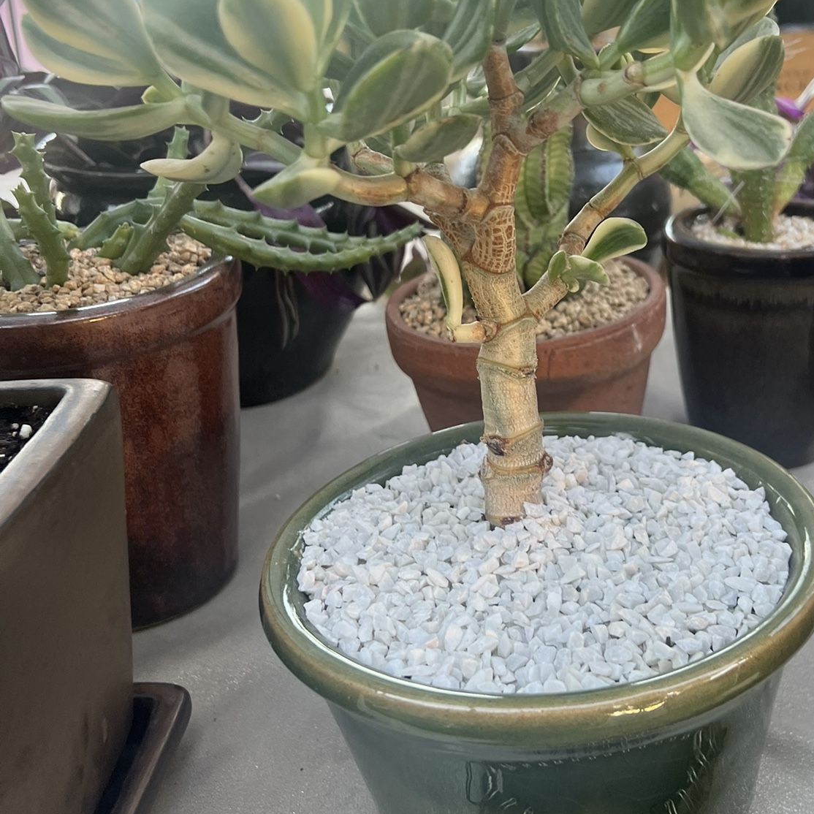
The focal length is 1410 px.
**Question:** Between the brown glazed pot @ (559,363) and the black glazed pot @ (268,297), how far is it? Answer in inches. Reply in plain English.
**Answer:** The distance from the black glazed pot @ (268,297) to the brown glazed pot @ (559,363) is 8.4 inches.

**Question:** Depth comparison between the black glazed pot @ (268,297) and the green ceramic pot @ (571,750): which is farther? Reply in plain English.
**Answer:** Of the black glazed pot @ (268,297) and the green ceramic pot @ (571,750), the one with the larger depth is the black glazed pot.

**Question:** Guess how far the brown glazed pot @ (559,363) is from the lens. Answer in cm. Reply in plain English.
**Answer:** The camera is separated from the brown glazed pot @ (559,363) by 66.2 centimeters.

